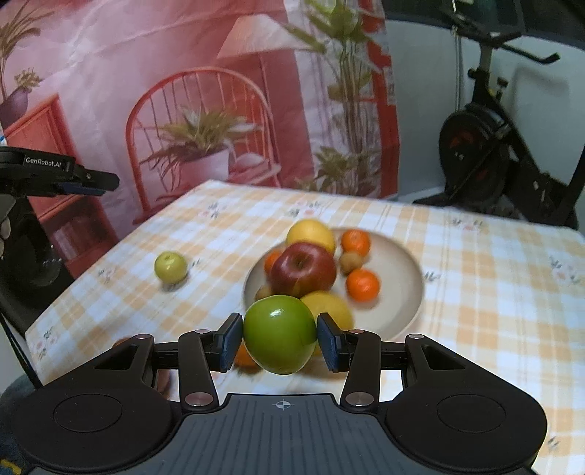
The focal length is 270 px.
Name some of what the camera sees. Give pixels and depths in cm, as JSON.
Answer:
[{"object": "red apple", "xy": [304, 269], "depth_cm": 26.0}, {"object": "round cream plate", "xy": [402, 289], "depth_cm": 27.7}, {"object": "checked bench", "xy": [475, 292], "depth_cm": 25.1}]

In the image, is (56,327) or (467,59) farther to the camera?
(467,59)

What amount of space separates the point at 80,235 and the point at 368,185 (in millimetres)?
986

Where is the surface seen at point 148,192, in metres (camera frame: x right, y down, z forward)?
(-0.365, -0.176, 0.684)

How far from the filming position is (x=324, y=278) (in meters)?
0.256

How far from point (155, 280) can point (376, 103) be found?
0.878 metres

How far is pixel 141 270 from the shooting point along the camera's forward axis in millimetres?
418

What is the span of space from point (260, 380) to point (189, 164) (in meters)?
0.631

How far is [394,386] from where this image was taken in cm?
19.7

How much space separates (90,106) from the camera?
1.595 ft

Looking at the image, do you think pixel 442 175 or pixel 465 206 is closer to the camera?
pixel 465 206

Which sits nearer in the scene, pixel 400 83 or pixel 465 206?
pixel 400 83

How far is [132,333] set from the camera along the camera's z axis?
1.008 ft

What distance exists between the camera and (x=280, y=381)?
9.02 inches

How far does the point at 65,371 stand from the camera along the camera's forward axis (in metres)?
0.263

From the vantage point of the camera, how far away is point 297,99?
2.335 ft

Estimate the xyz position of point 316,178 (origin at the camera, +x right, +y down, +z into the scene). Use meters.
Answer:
(0.122, -0.258, 0.879)

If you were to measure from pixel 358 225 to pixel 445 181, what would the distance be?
1404 mm
